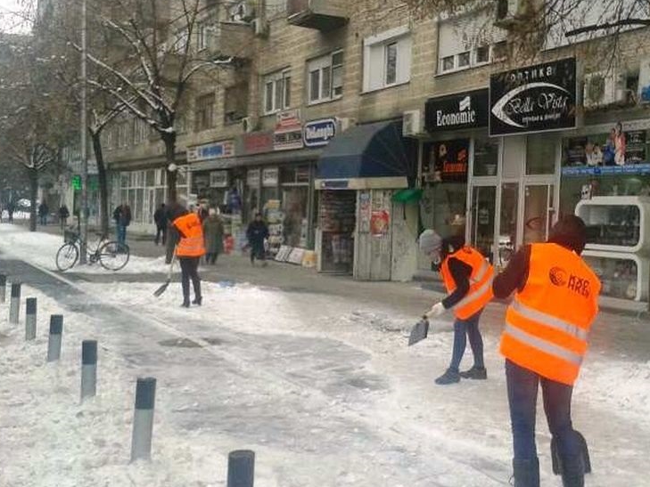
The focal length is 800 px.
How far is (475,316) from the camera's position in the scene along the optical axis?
7.88 metres

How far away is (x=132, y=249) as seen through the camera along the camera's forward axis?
27.8m

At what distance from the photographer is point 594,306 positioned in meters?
4.52

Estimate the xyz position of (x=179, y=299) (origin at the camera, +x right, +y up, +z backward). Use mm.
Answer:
(-2530, -978, -13907)

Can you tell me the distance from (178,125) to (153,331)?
23.8 metres

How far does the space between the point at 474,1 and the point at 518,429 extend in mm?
7424

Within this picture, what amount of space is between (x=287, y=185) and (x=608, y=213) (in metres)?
12.5

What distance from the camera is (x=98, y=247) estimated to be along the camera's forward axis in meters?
19.9

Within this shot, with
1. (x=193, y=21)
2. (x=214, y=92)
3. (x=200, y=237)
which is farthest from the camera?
(x=214, y=92)

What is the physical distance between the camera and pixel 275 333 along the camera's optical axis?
11.0m

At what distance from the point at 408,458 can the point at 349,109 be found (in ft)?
54.6

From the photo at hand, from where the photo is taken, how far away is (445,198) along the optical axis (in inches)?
737

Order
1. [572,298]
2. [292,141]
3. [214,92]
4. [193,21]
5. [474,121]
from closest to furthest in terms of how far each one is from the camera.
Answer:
[572,298] → [474,121] → [193,21] → [292,141] → [214,92]

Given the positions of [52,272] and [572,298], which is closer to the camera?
[572,298]

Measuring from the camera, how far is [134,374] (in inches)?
316

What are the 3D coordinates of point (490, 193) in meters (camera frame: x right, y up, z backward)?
(3.52, 1.06, -17.03)

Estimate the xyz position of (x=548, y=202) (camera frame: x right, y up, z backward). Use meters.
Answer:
(4.29, 0.79, -15.42)

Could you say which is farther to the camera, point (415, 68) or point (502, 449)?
point (415, 68)

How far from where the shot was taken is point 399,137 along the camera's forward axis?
62.1 feet

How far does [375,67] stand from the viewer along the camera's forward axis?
2050cm

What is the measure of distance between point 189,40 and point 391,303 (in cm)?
926

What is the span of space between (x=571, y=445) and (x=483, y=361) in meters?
4.24
